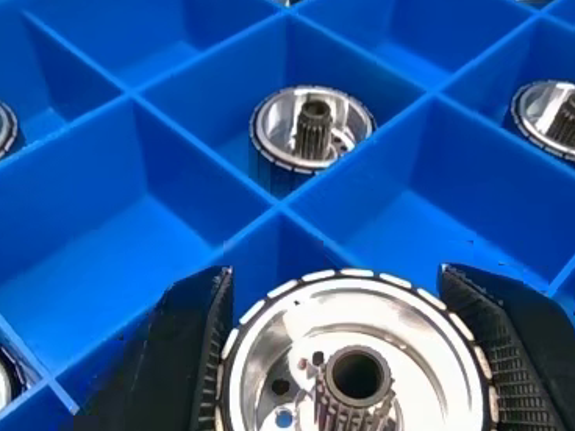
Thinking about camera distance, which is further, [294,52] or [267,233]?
[294,52]

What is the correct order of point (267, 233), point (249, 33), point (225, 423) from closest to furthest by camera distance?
1. point (225, 423)
2. point (267, 233)
3. point (249, 33)

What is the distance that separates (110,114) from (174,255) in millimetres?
44

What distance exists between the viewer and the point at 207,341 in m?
0.08

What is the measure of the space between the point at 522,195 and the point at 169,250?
0.333 feet

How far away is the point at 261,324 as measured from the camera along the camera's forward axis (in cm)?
8.4

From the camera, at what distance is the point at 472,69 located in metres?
0.18

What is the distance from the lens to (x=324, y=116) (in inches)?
7.23

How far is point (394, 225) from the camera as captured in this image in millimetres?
191

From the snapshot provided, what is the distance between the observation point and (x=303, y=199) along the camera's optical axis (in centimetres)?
15.1

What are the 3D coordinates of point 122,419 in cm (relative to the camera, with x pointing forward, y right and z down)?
(6.5, -1.8, 2.2)

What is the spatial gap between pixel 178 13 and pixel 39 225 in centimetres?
10.0

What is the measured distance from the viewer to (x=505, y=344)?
0.08 meters

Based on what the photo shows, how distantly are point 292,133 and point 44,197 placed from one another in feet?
0.24

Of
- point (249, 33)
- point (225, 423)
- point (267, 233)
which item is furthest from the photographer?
point (249, 33)

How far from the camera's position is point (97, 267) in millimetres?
176

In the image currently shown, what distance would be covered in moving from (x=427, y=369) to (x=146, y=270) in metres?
0.11

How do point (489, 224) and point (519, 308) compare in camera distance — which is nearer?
point (519, 308)

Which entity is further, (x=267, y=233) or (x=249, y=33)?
(x=249, y=33)

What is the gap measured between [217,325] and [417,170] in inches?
4.84

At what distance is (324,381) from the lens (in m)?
0.07

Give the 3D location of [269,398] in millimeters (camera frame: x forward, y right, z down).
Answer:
(81, -2, 24)

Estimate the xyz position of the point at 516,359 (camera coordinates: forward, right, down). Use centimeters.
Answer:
(7.6, 2.8, 1.8)
